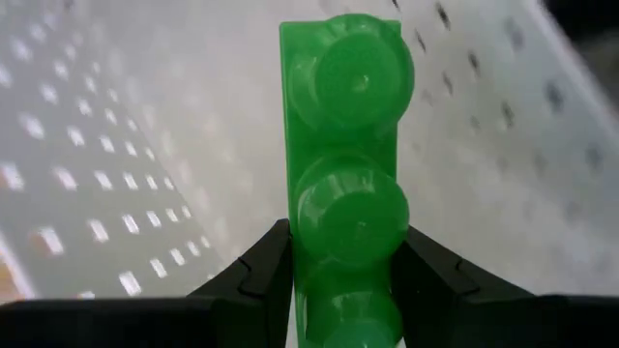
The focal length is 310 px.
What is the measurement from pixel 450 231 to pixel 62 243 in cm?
18.4

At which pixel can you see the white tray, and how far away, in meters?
[126, 145], 0.162 meters

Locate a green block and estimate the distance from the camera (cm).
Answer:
[343, 165], 7.8 cm

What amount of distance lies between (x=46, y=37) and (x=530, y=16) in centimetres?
19.7

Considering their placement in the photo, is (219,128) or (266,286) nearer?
(266,286)

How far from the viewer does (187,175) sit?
0.188 m

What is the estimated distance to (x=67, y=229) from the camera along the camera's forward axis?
92mm

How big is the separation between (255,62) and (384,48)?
0.142m

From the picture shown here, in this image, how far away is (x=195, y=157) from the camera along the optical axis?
0.620ft

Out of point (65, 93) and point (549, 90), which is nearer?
point (549, 90)

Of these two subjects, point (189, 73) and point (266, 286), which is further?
point (189, 73)

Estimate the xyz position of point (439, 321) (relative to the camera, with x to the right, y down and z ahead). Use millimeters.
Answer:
(27, 31, 67)

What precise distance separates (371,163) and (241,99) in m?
0.131

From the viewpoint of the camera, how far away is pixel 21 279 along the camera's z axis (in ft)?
0.238

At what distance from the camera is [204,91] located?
0.190m

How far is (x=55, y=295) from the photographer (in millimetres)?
77

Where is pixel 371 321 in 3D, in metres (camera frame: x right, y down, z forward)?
(0.015, 0.035, 0.076)

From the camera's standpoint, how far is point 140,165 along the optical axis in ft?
0.534

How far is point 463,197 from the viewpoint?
0.556ft
